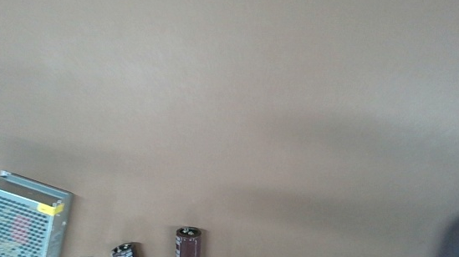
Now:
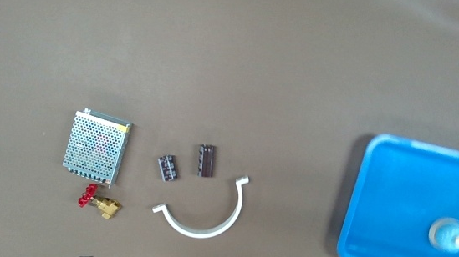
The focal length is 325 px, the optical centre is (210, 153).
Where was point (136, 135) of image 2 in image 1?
[79, 210]
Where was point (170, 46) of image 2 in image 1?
[122, 66]
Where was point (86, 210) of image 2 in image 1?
out of view
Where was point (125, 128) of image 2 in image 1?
[53, 208]
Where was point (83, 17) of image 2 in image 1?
out of view
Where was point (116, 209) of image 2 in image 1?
out of view
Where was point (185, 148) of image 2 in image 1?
[156, 230]
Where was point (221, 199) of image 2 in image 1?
out of view
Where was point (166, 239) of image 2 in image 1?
out of view
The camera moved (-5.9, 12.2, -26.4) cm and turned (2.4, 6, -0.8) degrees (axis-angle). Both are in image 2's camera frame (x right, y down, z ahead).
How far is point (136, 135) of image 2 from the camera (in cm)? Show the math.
Same point in image 1: (79, 210)
Lens distortion: small
Without the rotation = (79, 210) rotated by (-2.4, -6, 0.8) degrees = (35, 225)
Shift in x = 35 - 136 = -101 px
Pixels from centre = 35 - 210 = -175 px
Depth = (focal length × move right - pixels from centre × move ahead) / shift = (325 × (-5.9) - (-175) × (-26.4)) / (-101) = (-1917.5 - 4620) / (-101) = -6537.5 / (-101) = 64.7 cm
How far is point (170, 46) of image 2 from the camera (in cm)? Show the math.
Same point in image 1: (122, 66)
Lens distortion: small
Without the rotation = (122, 66) rotated by (-2.4, -6, 0.8) degrees = (87, 76)
Shift in x = 87 - 170 = -83 px
Pixels from centre = 87 - 210 = -123 px
Depth = (focal length × move right - pixels from centre × move ahead) / shift = (325 × (-5.9) - (-123) × (-26.4)) / (-83) = (-1917.5 - 3247.2) / (-83) = -5164.7 / (-83) = 62.2 cm
